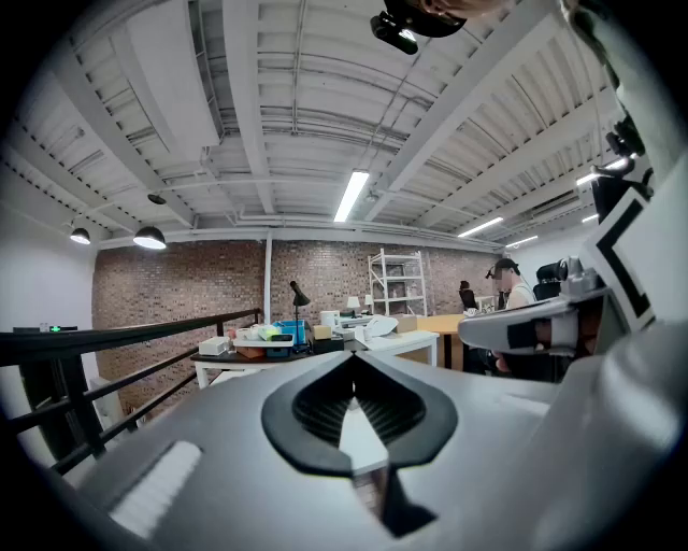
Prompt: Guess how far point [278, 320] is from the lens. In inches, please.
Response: 111.4 in.

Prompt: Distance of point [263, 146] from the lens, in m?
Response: 1.529 m.

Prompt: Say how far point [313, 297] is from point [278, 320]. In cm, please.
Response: 78.0 cm.

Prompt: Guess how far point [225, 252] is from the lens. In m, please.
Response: 2.762 m.

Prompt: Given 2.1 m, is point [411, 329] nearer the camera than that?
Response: Yes.

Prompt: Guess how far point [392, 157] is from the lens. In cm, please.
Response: 193.7 cm.

